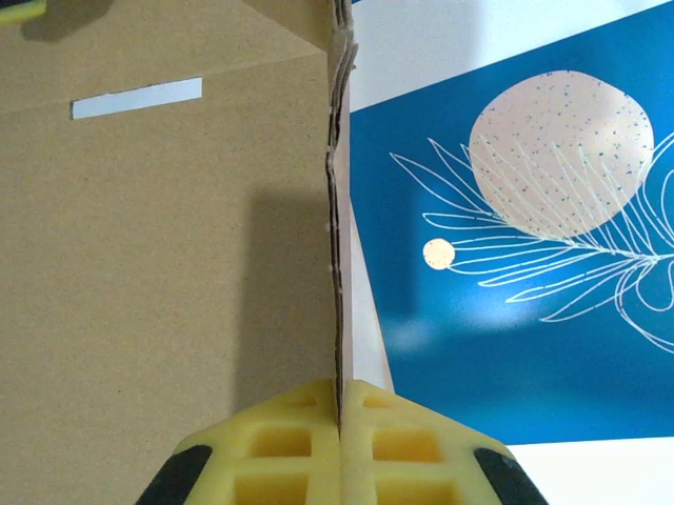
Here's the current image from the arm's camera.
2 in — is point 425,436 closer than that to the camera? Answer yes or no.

No

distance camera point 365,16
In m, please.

0.484 m

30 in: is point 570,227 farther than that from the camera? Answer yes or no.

No

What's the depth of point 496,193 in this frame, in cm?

45.1 cm

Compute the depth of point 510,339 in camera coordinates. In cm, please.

45.6 cm

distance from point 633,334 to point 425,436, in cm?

45.4 cm

